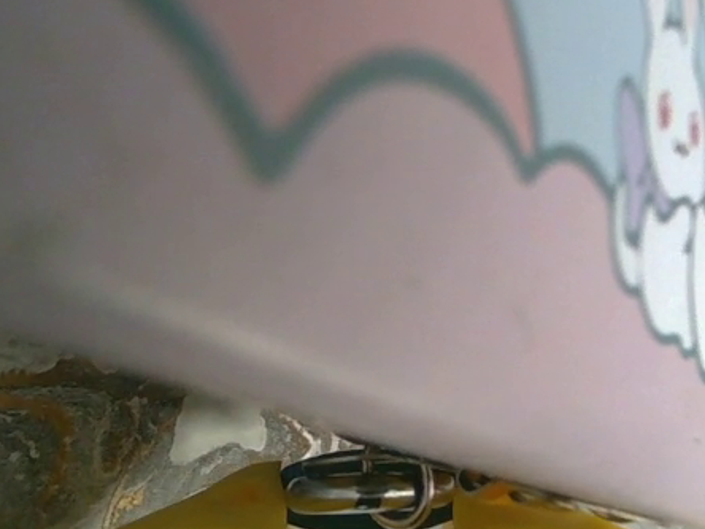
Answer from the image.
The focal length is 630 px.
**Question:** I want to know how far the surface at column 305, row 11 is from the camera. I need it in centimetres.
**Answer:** 3.0

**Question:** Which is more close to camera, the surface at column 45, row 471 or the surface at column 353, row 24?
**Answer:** surface at column 353, row 24

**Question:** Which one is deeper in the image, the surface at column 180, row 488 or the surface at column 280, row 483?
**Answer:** surface at column 180, row 488

